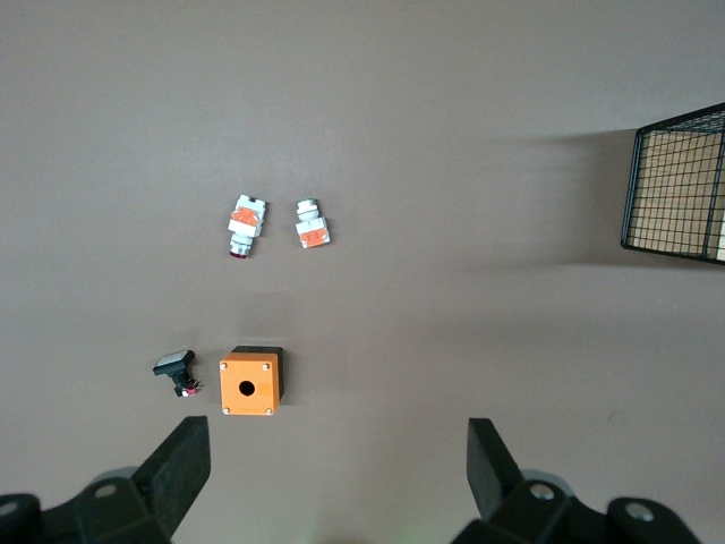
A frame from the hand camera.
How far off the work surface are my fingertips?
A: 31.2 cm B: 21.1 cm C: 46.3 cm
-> C
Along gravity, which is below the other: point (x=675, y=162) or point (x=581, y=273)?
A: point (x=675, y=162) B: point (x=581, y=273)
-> B
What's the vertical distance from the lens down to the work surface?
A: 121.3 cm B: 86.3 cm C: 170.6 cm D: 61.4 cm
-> D
